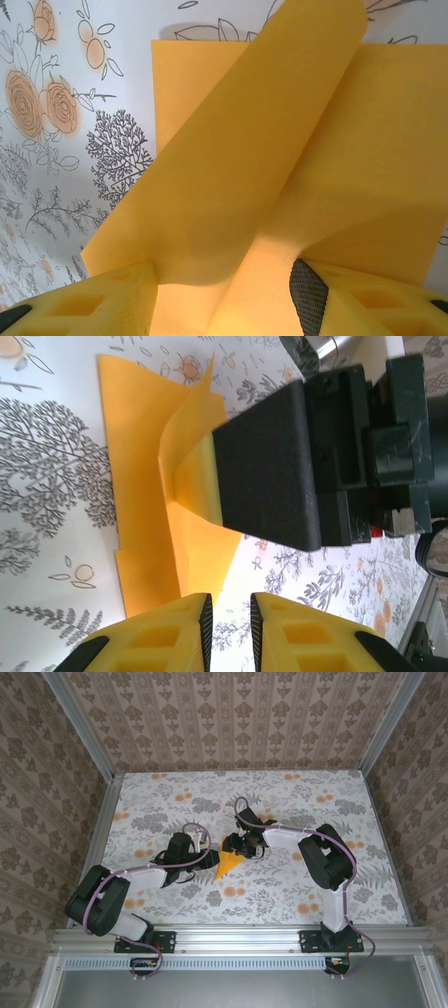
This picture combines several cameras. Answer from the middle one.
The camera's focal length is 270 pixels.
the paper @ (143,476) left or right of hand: Left
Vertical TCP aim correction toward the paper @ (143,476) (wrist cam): Up
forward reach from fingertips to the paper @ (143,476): 0.07 meters
